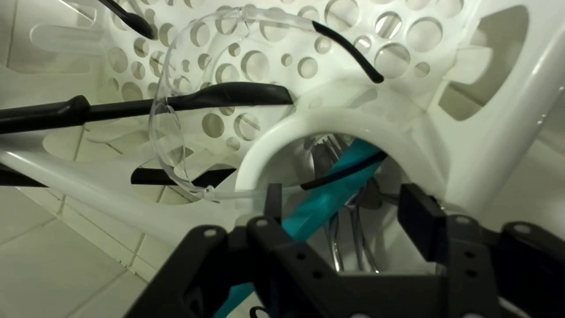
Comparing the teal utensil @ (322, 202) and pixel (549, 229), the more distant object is pixel (549, 229).
